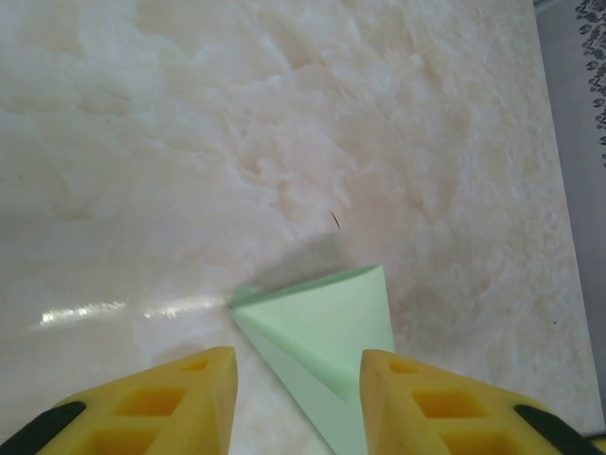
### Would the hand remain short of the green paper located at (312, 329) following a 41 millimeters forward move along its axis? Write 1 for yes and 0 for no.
1

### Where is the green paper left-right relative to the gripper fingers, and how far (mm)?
I'd say 6 millimeters to the right.

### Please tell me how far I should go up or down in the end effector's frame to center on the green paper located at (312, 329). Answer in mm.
Go 50 millimeters down.

